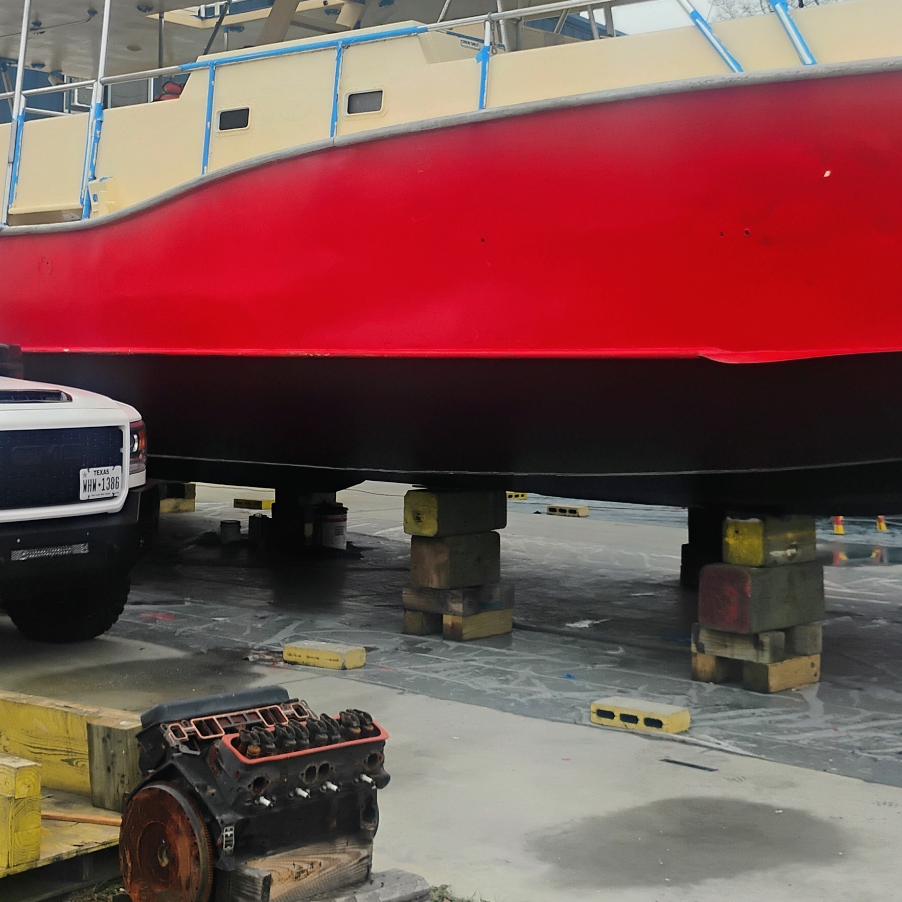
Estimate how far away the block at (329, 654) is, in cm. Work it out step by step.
Endpoints: (282, 650), (365, 659)
Physical size ≈ 45.2 cm
Apparent size = √((365 − 282)² + (659 − 650)²) = 83 px
Focal length ≈ 1690 px
Depth = focal length × physical size / apparent size = 1690 × 45.2 / 83 = 920.3 cm
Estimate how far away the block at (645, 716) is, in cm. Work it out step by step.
Endpoints: (588, 709), (691, 722)
Physical size ≈ 46.7 cm
Apparent size = √((691 − 588)² + (722 − 709)²) = 104 px
Depth = focal length × physical size / apparent size = 1690 × 46.7 / 104 = 758.9 cm
